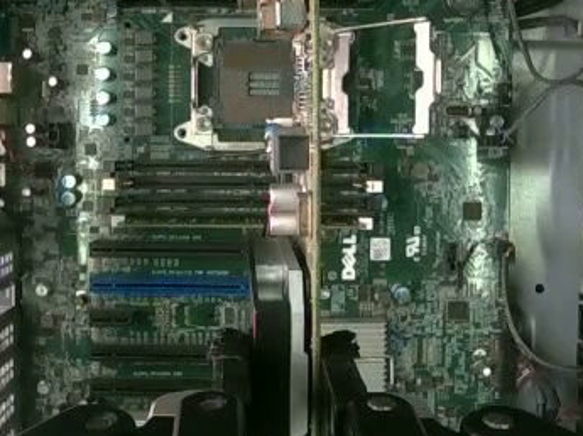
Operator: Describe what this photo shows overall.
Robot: The photo looks down into an open computer, with a green circuit board full of components. Another board stands edge-on across the middle of the view, and dark gripper parts show along the bottom. Cables run along a grey metal surface on the right.
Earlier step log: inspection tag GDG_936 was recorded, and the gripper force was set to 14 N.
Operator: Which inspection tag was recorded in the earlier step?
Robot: GDG_936
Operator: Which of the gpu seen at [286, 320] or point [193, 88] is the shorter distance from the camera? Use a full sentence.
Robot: Measured from the camera, the closer of the gpu seen at [286, 320] and point [193, 88] is the gpu seen at [286, 320].
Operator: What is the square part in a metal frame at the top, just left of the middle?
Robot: A processor socket
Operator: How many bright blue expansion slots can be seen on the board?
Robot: There is one bright blue expansion slot.
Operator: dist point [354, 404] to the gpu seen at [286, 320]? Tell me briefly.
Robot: Straight-line distance, point [354, 404] to the gpu seen at [286, 320]: 0.034 m.
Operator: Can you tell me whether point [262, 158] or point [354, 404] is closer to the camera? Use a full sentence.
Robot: Between point [262, 158] and point [354, 404], the one more in the foreground is point [354, 404].
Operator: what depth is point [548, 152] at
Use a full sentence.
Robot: Point [548, 152] lies at roughly 0.407 m from the camera.
